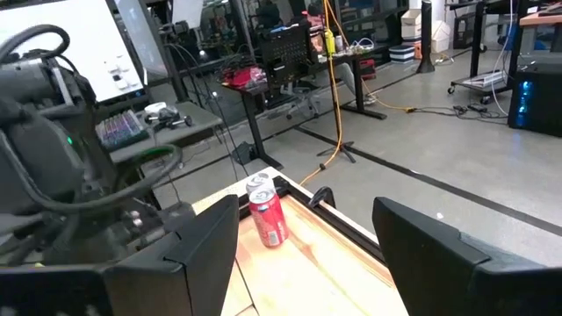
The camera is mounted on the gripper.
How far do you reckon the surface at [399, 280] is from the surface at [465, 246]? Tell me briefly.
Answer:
The surface at [399, 280] and the surface at [465, 246] are 3 cm apart.
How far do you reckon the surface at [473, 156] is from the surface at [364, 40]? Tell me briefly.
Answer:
The surface at [473, 156] and the surface at [364, 40] are 178 cm apart.
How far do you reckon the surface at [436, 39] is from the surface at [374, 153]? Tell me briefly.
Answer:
The surface at [436, 39] and the surface at [374, 153] are 357 cm apart.
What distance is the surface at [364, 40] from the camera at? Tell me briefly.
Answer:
The distance from the camera to the surface at [364, 40] is 327 cm.
